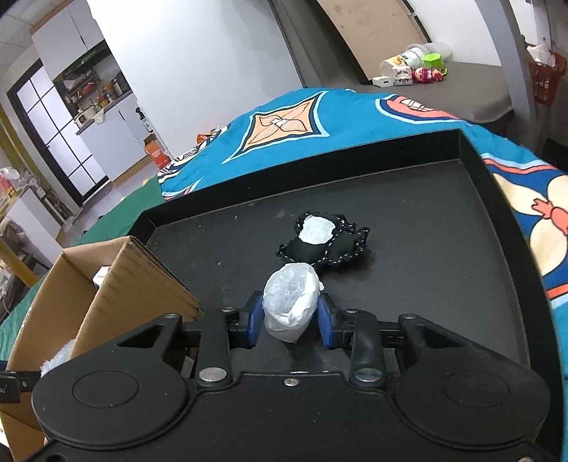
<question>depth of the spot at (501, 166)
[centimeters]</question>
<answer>about 18.1 centimeters</answer>
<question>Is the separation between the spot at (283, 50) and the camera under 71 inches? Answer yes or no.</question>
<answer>yes</answer>
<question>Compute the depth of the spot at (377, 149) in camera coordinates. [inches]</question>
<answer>about 8.8 inches</answer>
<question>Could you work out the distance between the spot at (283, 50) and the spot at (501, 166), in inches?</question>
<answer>about 59.8 inches</answer>
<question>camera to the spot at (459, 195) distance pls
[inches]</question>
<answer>about 7.3 inches</answer>
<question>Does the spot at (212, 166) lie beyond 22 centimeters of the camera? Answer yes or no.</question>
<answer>yes</answer>
